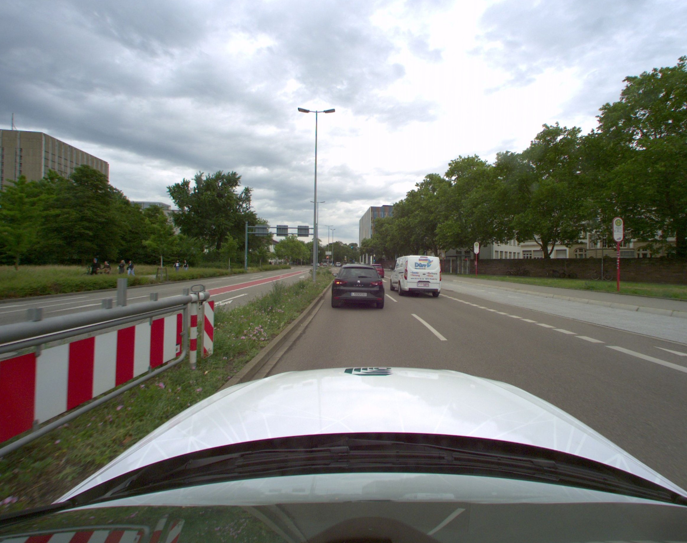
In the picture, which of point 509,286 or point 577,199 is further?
point 577,199

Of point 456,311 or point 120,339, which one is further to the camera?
point 456,311

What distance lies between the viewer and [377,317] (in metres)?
7.88

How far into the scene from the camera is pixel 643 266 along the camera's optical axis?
81.9ft

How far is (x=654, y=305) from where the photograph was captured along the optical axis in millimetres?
8922

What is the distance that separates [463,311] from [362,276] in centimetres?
363

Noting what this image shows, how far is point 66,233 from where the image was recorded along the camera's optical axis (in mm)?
29273

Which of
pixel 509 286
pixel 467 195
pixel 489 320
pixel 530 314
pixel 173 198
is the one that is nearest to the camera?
pixel 489 320

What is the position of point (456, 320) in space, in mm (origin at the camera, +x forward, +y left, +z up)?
(7333, -2985, -1254)

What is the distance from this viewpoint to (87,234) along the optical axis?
29841mm

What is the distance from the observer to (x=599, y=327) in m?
6.72

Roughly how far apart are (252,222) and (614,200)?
5268 cm

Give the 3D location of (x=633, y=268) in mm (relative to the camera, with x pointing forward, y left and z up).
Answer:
(25636, -28059, 229)

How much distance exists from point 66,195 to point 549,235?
5146cm

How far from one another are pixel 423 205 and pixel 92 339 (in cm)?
4689

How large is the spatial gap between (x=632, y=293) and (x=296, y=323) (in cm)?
1498

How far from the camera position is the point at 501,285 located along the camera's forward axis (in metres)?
18.5

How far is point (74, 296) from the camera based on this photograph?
1590 cm

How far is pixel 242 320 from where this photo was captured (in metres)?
7.18

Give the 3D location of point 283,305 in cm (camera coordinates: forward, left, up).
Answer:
(839, 168, -97)

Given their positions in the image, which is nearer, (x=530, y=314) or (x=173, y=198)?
(x=530, y=314)

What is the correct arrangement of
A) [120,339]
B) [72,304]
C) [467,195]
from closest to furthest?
[120,339] → [72,304] → [467,195]

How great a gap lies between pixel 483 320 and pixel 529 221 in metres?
26.6
